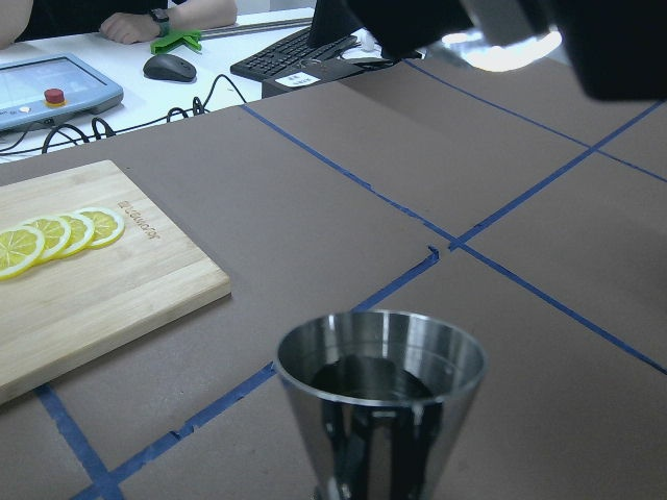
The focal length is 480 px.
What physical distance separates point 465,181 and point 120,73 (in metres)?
0.77

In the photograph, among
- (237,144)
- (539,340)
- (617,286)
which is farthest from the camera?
(237,144)

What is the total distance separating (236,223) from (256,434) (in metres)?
0.24

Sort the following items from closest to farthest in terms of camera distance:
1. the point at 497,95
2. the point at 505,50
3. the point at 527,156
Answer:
1. the point at 505,50
2. the point at 527,156
3. the point at 497,95

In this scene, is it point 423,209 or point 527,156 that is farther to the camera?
point 527,156

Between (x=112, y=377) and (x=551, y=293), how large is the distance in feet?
1.34

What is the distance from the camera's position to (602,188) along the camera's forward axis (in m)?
0.68

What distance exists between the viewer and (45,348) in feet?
1.13

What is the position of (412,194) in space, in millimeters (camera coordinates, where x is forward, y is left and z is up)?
(601, -97, 73)

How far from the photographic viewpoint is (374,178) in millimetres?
617

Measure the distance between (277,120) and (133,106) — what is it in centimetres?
36.0

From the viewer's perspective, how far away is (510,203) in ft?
2.01

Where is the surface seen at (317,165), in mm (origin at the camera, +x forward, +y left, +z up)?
(624, 22, 113)

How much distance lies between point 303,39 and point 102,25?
483mm

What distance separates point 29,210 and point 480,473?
17.67 inches

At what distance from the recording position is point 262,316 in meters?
0.41

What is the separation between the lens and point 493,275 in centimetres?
49.7

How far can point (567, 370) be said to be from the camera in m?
0.41

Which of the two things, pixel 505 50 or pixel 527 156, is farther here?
pixel 527 156

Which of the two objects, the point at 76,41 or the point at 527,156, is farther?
the point at 76,41

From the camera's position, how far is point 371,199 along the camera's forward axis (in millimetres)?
578

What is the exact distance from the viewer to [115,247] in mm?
432

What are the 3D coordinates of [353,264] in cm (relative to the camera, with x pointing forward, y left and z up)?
(48.3, -2.0, -1.1)
